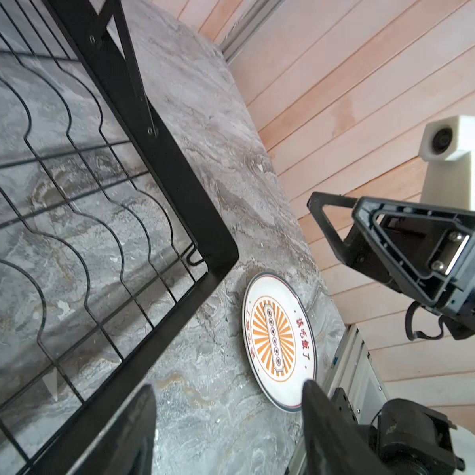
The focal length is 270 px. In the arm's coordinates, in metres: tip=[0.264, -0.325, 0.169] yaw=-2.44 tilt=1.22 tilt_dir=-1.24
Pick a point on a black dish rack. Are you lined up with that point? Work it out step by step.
Black dish rack: pixel (84, 183)
Spot straight below the gripper: (68, 421)
Error right in the image ≈ -0.044 m (measured parallel to the ground, though from here the point appears right of the landing spot)
Error up in the image ≈ 0.181 m
Image right, in the arm's axes = (cos(yaw), sin(yaw)) = (cos(-2.44), sin(-2.44)) = (-0.764, -0.645)
Image up, in the arm's axes = (-sin(yaw), cos(yaw)) = (0.645, -0.764)
Move = error right × image right + error up × image up = -0.044 × (-0.764, -0.645) + 0.181 × (0.645, -0.764) = (0.150, -0.110) m
Target = tip + move = (0.264, -0.325) + (0.150, -0.110) = (0.414, -0.435) m
Length of the move = √(0.150² + (-0.110)²) = 0.186 m
Lined up (within 0.02 m)? 0.186 ≥ 0.02, so no
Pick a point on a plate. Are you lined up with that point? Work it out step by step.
Plate: pixel (280, 343)
Spot straight below the gripper: (68, 421)
Error right in the image ≈ 0.264 m
Error up in the image ≈ 0.098 m
Image right, in the arm's axes = (cos(yaw), sin(yaw)) = (cos(-2.44), sin(-2.44)) = (-0.764, -0.645)
Image up, in the arm's axes = (-sin(yaw), cos(yaw)) = (0.645, -0.764)
Move = error right × image right + error up × image up = 0.264 × (-0.764, -0.645) + 0.098 × (0.645, -0.764) = (-0.138, -0.245) m
Target = tip + move = (0.264, -0.325) + (-0.138, -0.245) = (0.126, -0.570) m
Length of the move = √((-0.138)² + (-0.245)²) = 0.281 m
Lined up (within 0.02 m)? 0.281 ≥ 0.02, so no
